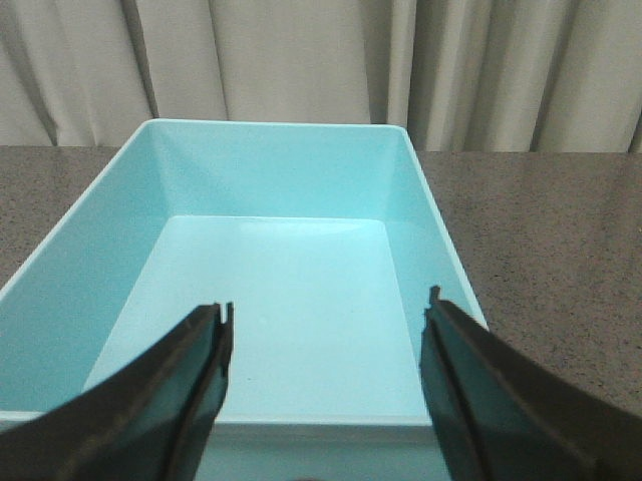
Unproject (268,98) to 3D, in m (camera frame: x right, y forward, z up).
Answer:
(-0.068, 0.625, 0.152)

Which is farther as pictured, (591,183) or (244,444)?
(591,183)

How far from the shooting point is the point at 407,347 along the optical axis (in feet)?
1.166

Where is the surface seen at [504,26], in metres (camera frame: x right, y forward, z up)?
(0.229, 0.622, 0.241)

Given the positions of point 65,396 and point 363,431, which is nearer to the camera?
point 363,431

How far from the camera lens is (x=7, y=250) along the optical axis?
1.460 ft

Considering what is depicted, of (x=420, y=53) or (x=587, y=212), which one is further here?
(x=420, y=53)

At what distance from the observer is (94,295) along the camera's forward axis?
0.337 m

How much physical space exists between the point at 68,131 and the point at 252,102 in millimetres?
237

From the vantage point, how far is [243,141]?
456 millimetres

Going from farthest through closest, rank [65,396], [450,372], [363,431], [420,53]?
[420,53] → [65,396] → [363,431] → [450,372]

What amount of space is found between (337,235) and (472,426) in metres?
0.387

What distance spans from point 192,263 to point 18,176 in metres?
0.279

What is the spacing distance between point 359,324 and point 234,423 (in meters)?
0.197

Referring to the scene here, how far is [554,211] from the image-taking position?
53.0 cm

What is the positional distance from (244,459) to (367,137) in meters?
0.314

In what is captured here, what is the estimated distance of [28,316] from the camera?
26.3 centimetres

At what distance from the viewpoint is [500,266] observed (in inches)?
17.55

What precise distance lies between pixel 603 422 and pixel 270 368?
289 mm

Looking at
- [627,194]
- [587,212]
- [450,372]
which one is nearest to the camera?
[450,372]

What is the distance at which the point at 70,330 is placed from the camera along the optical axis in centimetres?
30.5

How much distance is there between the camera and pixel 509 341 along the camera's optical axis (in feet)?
1.202

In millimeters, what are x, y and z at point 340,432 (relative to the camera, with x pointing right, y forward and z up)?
(7, 191, -83)
